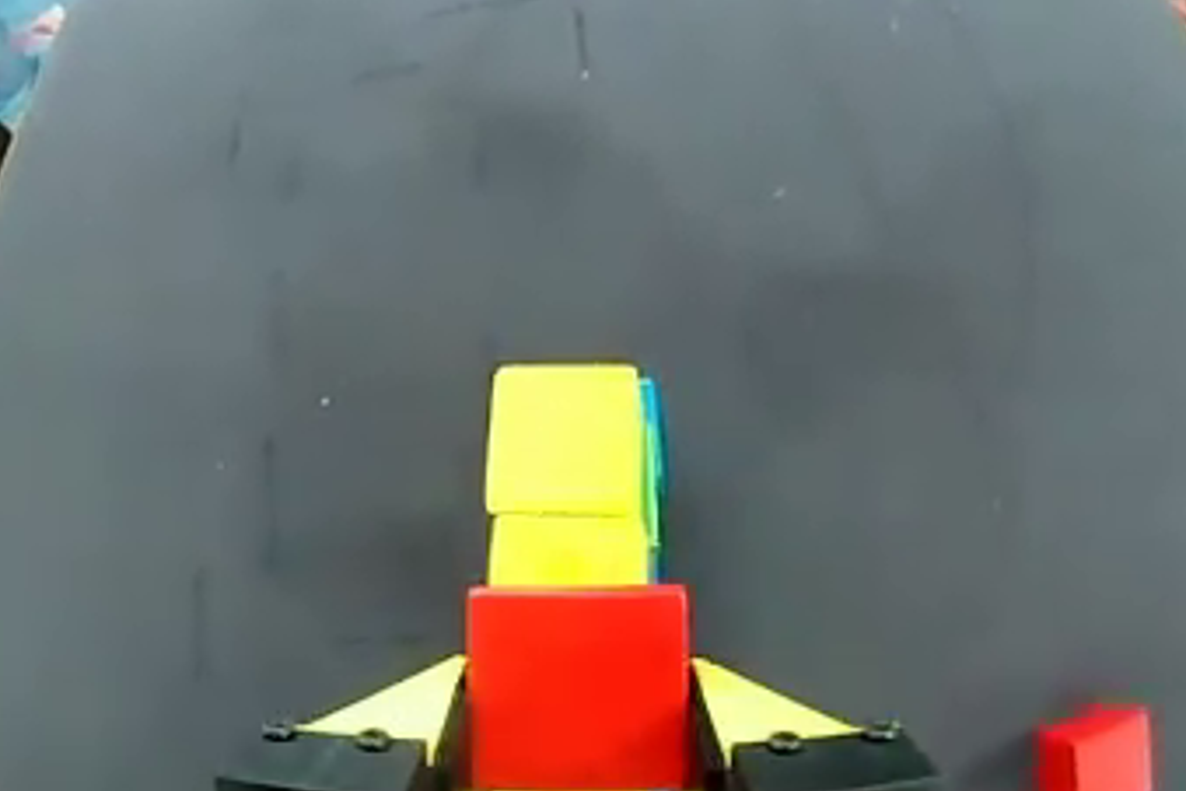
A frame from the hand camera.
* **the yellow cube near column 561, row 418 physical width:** 3.3cm
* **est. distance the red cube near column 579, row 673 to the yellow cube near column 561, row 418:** 6.5cm
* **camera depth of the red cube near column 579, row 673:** 9.8cm
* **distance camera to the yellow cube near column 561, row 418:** 15.3cm
